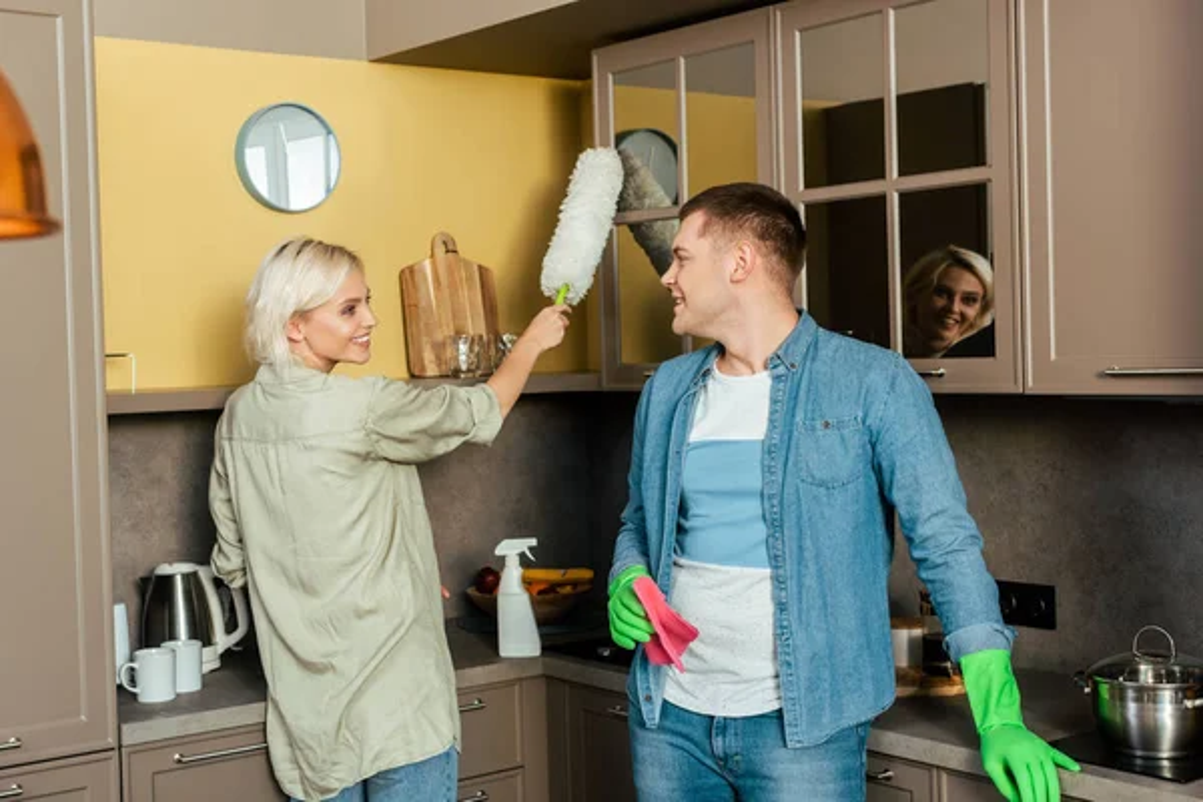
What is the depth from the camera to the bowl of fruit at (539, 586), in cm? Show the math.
Edges: (464, 590), (587, 592)
Actual span across the line of sight ≈ 28.7 cm
Span in pixels = √((587 − 464)² + (592 − 590)²) = 123 px
Focal length ≈ 1660 px
Depth = focal length × actual span ÷ span in pixels = 1660 × 28.7 ÷ 123 = 387.3 cm
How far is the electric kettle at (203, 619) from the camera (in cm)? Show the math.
Edges: (204, 565), (204, 672)
Actual span across the line of sight ≈ 21.9 cm
Span in pixels = 672 − 565 = 107 px
Depth = focal length × actual span ÷ span in pixels = 1660 × 21.9 ÷ 107 = 339.8 cm
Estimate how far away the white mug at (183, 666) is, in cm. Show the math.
Edges: (182, 639), (182, 694)
Actual span across the line of sight ≈ 10.6 cm
Span in pixels = 694 − 639 = 55 px
Depth = focal length × actual span ÷ span in pixels = 1660 × 10.6 ÷ 55 = 319.9 cm
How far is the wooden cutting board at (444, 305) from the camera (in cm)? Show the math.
Edges: (442, 232), (457, 377)
Actual span across the line of sight ≈ 33.4 cm
Span in pixels = √((457 − 442)² + (377 − 232)²) = 146 px
Depth = focal length × actual span ÷ span in pixels = 1660 × 33.4 ÷ 146 = 379.8 cm
